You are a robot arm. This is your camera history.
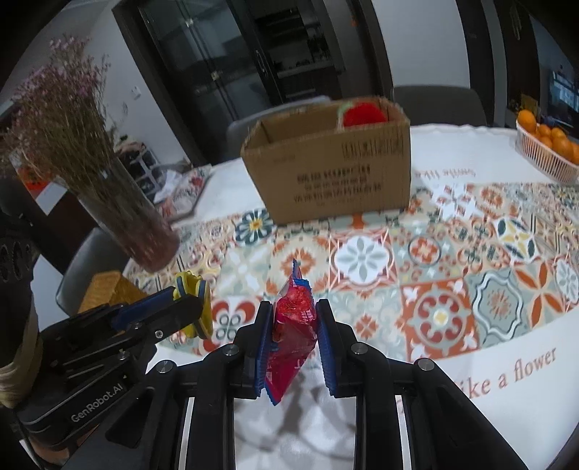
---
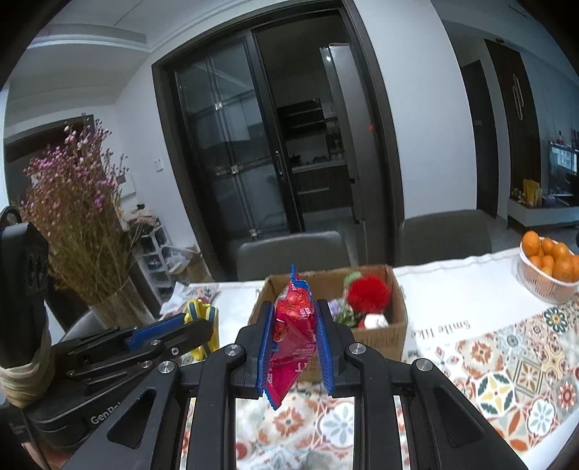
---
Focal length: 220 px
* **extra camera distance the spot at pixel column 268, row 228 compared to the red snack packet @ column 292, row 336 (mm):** 1579
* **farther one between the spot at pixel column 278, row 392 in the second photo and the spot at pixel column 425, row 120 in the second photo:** spot at pixel column 425, row 120 in the second photo
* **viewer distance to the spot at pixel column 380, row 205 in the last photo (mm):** 1548
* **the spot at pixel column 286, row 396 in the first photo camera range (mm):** 211
